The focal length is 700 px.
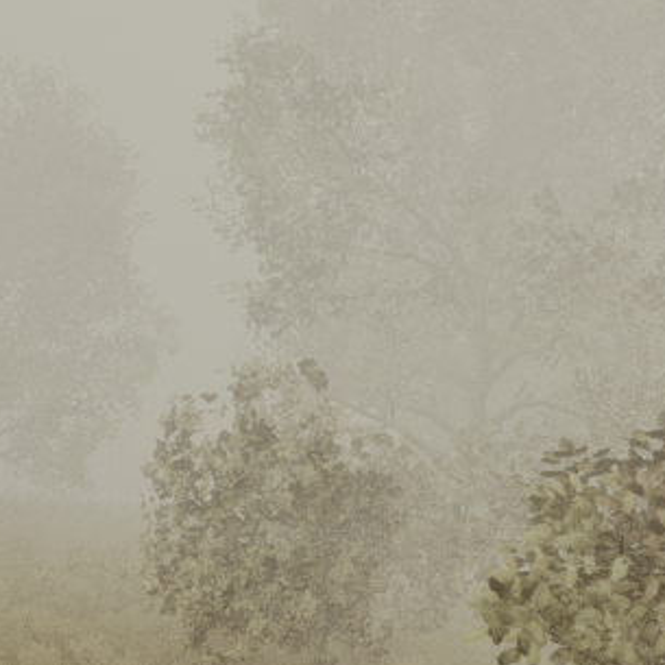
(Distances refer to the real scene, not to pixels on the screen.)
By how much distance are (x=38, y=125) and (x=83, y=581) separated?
1608cm

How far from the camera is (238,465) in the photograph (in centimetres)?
846

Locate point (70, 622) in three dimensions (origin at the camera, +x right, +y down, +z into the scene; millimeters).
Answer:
(-3652, 4054, 8834)

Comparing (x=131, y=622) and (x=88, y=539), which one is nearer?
(x=131, y=622)

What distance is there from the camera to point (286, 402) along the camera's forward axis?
8.99 m

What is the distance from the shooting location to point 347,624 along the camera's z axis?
8.85m

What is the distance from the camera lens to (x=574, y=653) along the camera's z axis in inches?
180

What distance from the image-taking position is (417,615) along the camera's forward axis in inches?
486

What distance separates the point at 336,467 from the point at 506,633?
171 inches

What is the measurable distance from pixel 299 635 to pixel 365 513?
1.86 metres

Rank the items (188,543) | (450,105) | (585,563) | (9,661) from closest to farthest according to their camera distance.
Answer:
(585,563)
(9,661)
(188,543)
(450,105)

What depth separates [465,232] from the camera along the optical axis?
16.0 meters

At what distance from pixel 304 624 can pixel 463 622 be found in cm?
750

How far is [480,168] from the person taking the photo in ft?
58.3

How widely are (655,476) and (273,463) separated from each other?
184 inches

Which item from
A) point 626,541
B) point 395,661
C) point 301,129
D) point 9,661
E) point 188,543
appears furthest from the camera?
point 301,129

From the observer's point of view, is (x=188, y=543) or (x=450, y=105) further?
(x=450, y=105)

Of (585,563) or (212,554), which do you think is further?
(212,554)

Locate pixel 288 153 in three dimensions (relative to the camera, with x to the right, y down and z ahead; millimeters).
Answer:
(-971, -3369, 14713)

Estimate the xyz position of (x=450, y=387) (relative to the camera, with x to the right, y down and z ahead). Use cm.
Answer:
(372, 196, 2401)

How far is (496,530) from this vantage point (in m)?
12.2

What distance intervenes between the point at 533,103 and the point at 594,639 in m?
16.8

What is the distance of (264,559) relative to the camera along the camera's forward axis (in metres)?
8.12
